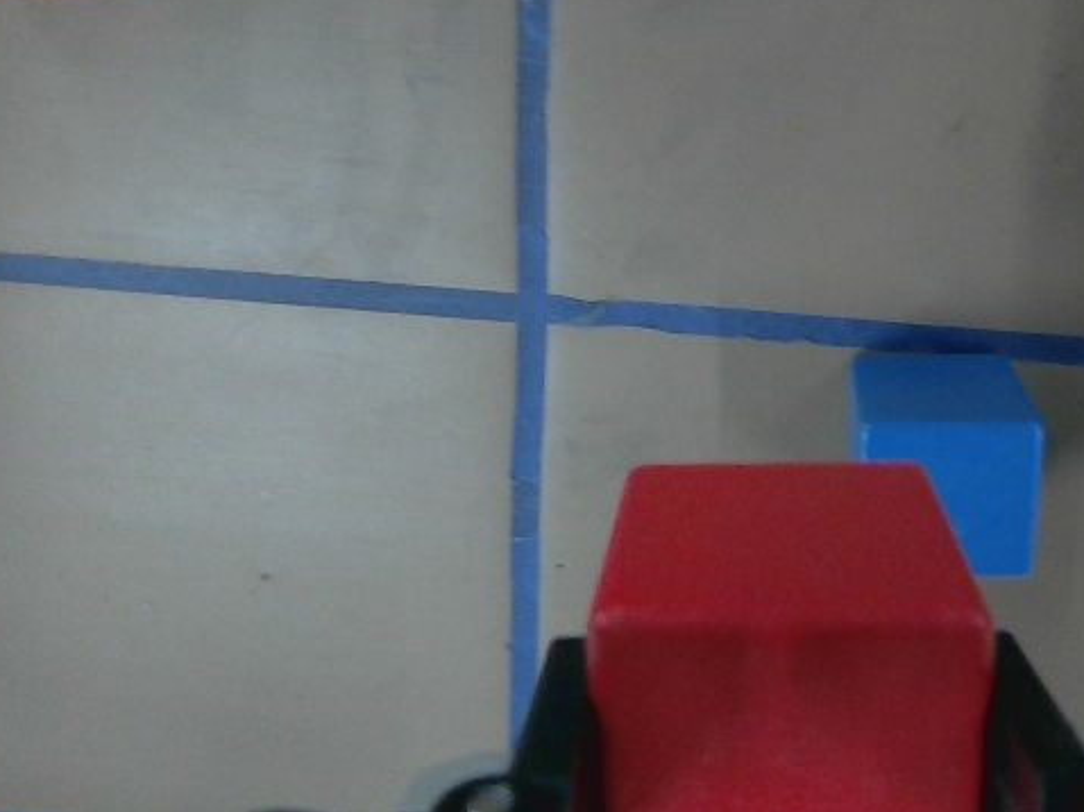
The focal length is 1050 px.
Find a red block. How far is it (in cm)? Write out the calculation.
Pixel: (790, 658)
Endpoints: (588, 660), (992, 660)
Apparent size = 992 - 588 = 404 px
Actual size ≈ 4.8 cm
Depth = focal length × actual size / apparent size = 1050 × 4.8 / 404 = 12.5 cm
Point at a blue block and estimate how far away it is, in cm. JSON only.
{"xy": [946, 413], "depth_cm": 28.9}
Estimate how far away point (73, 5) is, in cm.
30.8
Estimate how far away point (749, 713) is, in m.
0.127
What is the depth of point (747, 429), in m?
0.341
